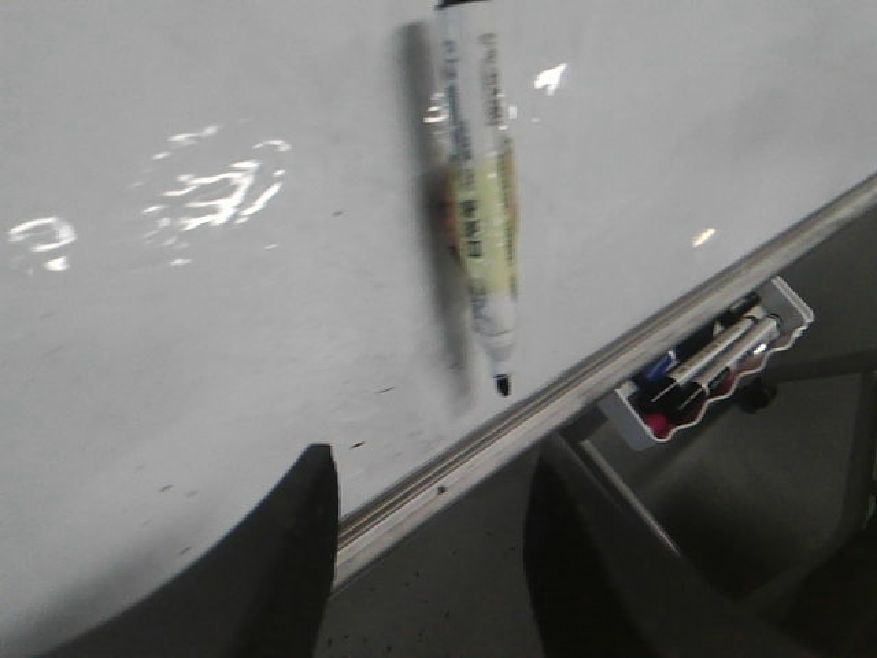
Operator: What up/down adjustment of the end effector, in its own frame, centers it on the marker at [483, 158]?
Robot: 0.041 metres up
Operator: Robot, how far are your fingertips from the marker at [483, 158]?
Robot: Roughly 0.116 metres
